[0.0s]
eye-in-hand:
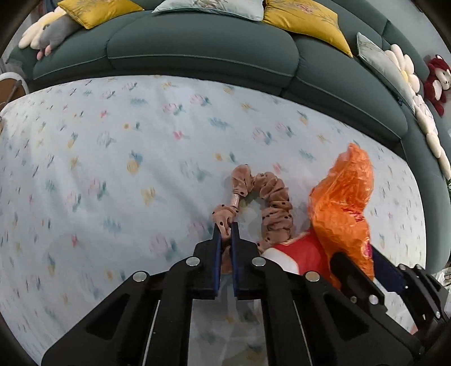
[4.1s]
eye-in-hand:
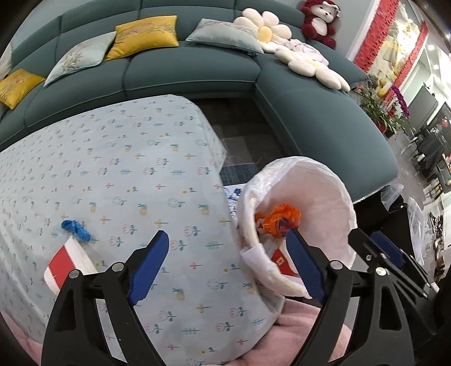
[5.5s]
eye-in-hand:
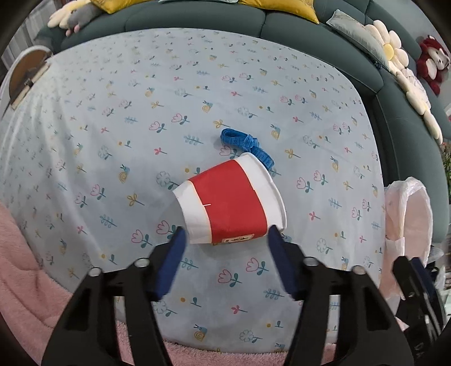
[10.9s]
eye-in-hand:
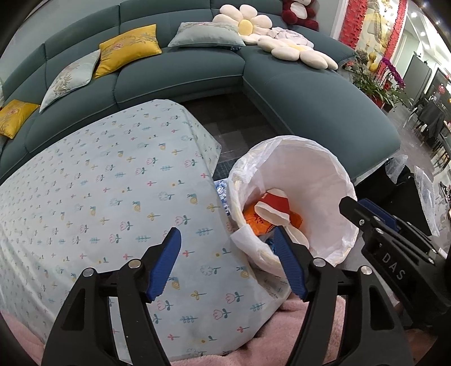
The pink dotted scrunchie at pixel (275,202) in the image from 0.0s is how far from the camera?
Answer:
0.129 metres
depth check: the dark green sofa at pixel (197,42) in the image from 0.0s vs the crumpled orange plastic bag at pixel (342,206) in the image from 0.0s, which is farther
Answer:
The dark green sofa
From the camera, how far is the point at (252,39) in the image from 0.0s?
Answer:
0.405 metres
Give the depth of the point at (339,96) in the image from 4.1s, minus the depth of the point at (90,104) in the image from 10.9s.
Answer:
0.115 metres
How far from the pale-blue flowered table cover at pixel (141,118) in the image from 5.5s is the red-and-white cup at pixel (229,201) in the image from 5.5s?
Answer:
0.166 metres
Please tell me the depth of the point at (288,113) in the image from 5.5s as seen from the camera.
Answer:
0.228 metres
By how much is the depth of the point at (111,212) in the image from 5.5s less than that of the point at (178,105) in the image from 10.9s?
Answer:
0.262 metres
